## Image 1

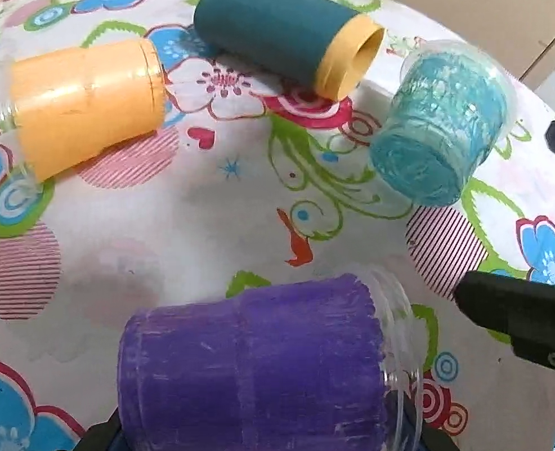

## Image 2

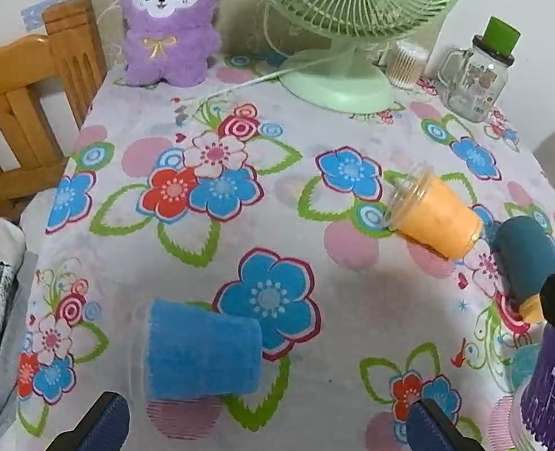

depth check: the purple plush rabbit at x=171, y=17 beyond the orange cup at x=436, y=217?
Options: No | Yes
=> Yes
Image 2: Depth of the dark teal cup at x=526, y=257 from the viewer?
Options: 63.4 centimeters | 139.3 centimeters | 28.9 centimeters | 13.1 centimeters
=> 28.9 centimeters
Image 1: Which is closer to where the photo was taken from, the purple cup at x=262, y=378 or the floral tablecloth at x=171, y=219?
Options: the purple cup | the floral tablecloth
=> the purple cup
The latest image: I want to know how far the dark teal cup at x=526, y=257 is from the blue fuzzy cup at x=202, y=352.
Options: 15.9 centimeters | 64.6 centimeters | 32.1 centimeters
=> 32.1 centimeters
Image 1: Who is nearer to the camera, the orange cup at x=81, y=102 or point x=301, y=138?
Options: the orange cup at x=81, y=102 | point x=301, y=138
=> the orange cup at x=81, y=102
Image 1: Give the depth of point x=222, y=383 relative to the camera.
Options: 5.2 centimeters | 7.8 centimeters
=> 7.8 centimeters
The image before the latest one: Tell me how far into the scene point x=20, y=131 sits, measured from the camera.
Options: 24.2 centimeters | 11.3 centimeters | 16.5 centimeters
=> 11.3 centimeters
